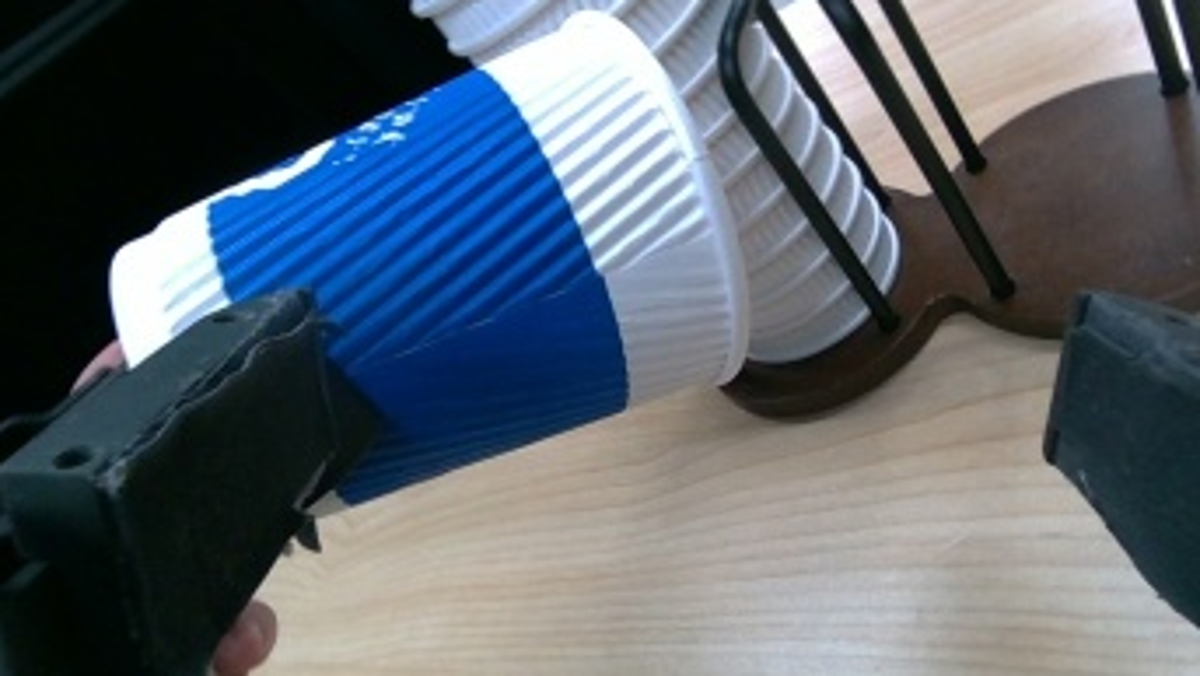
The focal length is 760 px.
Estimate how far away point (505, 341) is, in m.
0.119
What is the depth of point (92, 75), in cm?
106.8
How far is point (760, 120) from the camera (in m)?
0.215
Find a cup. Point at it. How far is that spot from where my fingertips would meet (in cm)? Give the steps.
Where the fingertips would meet: pixel (684, 317), depth ≈ 11.2 cm
Cup: pixel (498, 229), depth ≈ 11.7 cm
Forward = object depth - fingertip depth = 11.7 - 11.2 = 0.5 cm
Right of the fingertips ≈ -2.8 cm
Down from the fingertips ≈ -1.3 cm
Distance = sqrt(forward^2 + right^2 + down^2) = sqrt(0.5^2 + (-2.8)^2 + (-1.3)^2) = 3.1 cm
